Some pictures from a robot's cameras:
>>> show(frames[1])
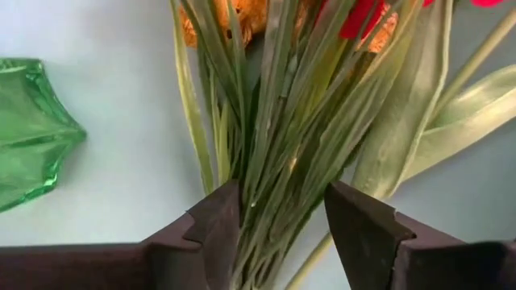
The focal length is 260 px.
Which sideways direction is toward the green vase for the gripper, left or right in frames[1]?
left
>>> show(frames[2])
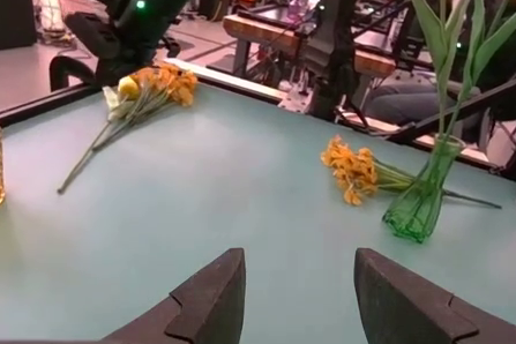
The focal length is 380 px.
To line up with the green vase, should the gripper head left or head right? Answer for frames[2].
right
